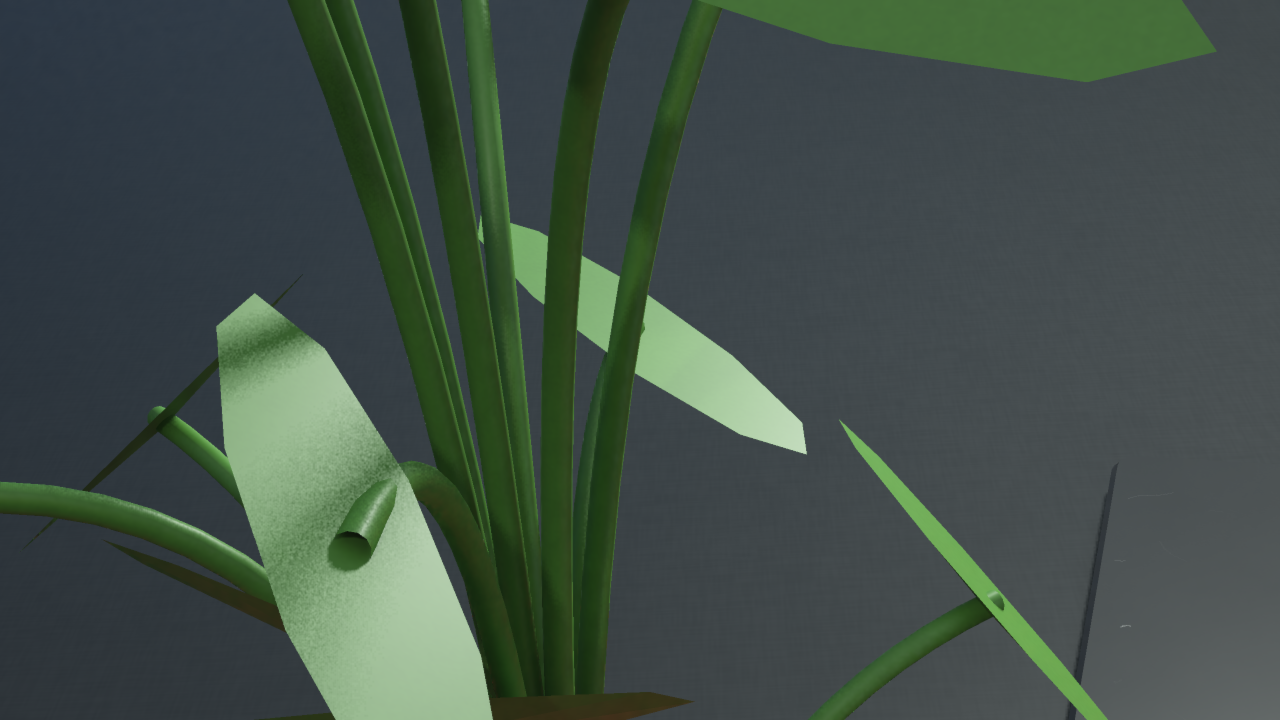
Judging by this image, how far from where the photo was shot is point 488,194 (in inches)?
13.33

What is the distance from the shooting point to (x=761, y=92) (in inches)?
49.61

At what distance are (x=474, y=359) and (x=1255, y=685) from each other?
1.491ft

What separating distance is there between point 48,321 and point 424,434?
0.717 ft

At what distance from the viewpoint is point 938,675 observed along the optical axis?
72.8 cm

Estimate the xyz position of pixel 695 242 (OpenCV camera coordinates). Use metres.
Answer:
(0.025, -0.052, 1.069)

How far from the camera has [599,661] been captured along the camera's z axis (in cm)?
33.1

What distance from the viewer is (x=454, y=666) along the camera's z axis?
22.0cm

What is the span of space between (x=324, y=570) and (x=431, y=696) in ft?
0.054

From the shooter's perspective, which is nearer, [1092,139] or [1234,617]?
[1234,617]

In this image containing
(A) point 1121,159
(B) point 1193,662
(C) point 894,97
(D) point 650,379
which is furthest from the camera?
(C) point 894,97

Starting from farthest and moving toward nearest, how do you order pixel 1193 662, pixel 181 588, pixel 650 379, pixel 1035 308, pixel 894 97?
pixel 894 97 → pixel 1035 308 → pixel 181 588 → pixel 1193 662 → pixel 650 379

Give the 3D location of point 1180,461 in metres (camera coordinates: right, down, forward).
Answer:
(0.184, 0.035, 0.820)

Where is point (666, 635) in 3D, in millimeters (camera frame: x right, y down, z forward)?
(8, 87, 759)

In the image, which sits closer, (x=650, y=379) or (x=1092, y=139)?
(x=650, y=379)

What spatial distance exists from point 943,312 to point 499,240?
0.658 meters

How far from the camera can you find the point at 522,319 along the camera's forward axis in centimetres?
100.1

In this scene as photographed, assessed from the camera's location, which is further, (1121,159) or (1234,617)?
(1121,159)

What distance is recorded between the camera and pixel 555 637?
312mm

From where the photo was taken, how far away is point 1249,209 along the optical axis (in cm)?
106.3

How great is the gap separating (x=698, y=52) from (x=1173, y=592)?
477 mm

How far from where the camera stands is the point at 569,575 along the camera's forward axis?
308 millimetres

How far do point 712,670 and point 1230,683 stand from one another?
155mm
